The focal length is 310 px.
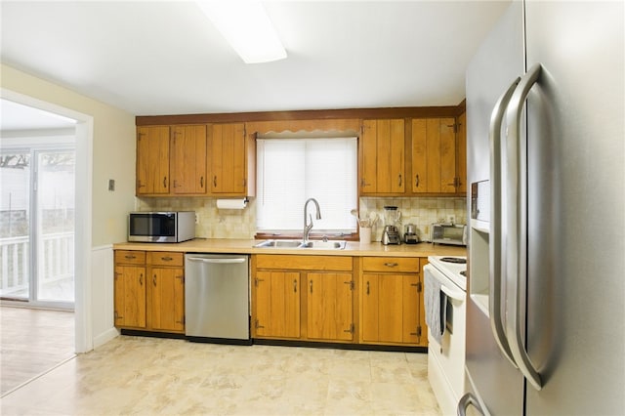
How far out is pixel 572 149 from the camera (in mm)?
474

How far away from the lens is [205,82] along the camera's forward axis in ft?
8.27

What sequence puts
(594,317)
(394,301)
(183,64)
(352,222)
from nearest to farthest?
(594,317) < (183,64) < (394,301) < (352,222)

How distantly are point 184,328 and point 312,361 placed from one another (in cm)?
132

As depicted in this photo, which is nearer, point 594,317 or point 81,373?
point 594,317

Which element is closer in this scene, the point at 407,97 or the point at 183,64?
the point at 183,64

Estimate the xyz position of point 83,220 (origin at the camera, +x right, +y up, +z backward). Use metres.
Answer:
(-2.10, -0.11, -2.83)

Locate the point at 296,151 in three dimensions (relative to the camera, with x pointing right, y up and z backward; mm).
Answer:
(-186, 647, -3561)

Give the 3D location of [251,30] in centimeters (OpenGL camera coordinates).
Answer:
(-32, 94, -164)

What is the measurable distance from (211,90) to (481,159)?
2.45m

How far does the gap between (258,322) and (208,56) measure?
226 centimetres

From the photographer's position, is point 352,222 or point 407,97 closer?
point 407,97

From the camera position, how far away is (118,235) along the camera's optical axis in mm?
3232

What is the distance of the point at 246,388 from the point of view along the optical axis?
2.22 meters

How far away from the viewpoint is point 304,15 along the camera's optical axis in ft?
5.33

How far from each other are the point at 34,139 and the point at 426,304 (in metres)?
5.23

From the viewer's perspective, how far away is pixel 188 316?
9.78 ft

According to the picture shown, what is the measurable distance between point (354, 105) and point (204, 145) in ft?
5.49

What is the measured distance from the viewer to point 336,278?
2.81 meters

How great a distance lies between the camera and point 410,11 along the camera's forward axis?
5.23 ft

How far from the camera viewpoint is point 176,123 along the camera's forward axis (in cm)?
343

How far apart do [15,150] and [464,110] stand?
225 inches

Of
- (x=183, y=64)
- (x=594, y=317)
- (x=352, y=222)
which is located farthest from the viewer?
(x=352, y=222)
